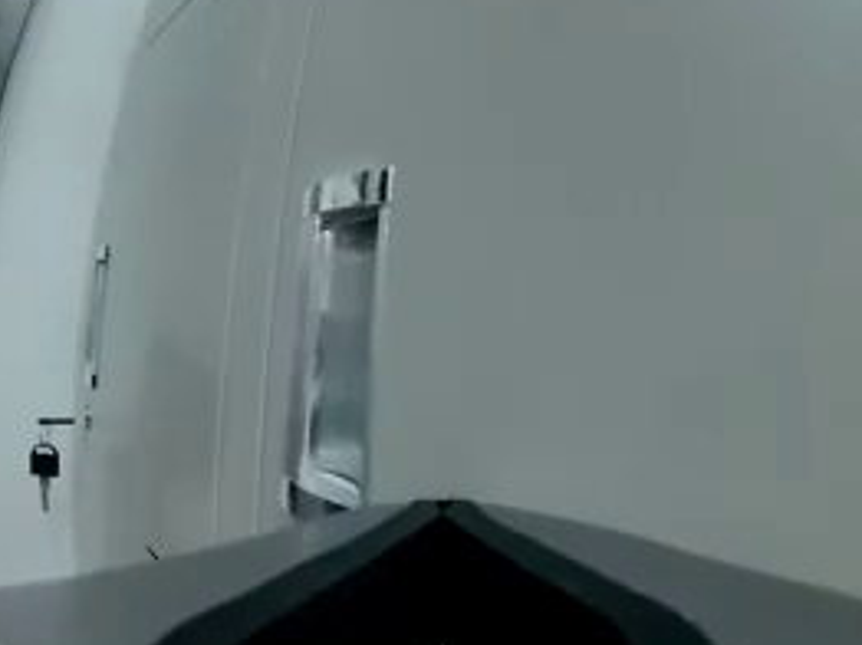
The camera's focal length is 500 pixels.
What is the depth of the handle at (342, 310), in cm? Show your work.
True span ≈ 10.2 cm
Endpoints: (328, 507), (352, 172)
Span in the image = √((352 - 328)² + (507 - 172)²) = 336 px
Distance from the camera = focal length × true span / span in the image = 500 × 10.2 / 336 = 15.2 cm
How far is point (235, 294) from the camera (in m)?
0.188
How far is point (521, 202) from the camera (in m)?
0.110
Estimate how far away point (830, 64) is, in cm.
7.3
